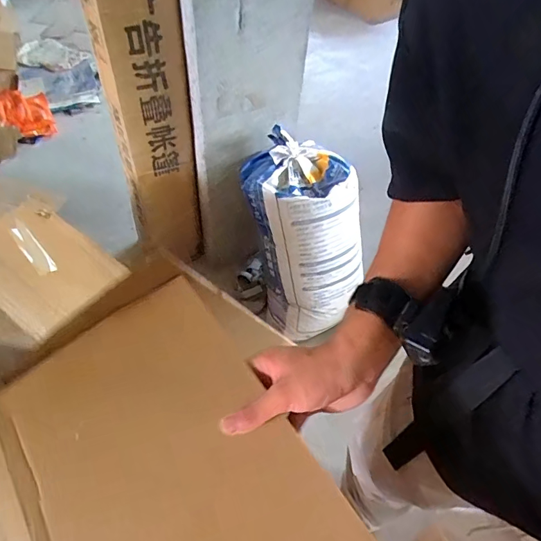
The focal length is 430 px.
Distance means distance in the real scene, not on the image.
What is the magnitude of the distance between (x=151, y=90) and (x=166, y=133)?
132mm

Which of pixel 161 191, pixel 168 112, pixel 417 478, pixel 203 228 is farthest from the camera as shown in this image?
pixel 203 228

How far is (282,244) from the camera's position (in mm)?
1273

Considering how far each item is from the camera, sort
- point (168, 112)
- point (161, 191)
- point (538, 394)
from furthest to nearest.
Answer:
point (161, 191), point (168, 112), point (538, 394)

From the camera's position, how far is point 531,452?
39.6 cm

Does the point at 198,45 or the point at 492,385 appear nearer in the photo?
the point at 492,385

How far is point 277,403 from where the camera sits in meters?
0.38

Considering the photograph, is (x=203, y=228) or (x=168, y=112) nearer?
(x=168, y=112)

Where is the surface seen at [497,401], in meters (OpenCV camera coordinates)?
(0.219, 0.126, 0.409)

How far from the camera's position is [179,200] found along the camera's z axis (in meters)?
1.52

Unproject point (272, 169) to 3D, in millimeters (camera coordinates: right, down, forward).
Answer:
(5, -296, 1244)

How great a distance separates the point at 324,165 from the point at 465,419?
94.1 cm

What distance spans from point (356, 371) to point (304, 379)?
0.05 metres

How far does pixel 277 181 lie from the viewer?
123.9 cm

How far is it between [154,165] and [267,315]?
618 millimetres

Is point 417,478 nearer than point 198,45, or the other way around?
point 417,478

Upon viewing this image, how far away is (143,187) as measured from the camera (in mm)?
1405

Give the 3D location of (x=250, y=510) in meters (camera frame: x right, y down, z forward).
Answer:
(-0.019, 0.225, 0.399)

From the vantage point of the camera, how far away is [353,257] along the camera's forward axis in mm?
1355

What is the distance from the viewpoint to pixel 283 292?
143.7 centimetres

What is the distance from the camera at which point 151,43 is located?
1273 mm

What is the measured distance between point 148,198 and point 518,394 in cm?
129.1

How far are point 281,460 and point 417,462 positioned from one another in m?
0.23
